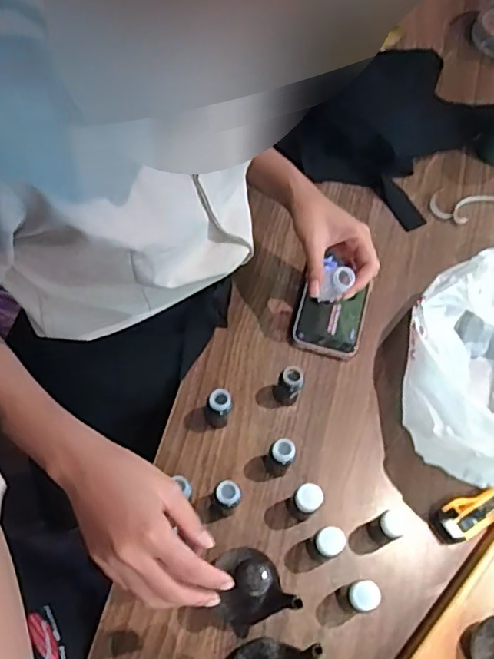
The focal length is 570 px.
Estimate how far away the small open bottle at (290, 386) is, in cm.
63.1
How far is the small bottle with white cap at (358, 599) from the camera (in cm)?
54.3
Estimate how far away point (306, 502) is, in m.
0.569
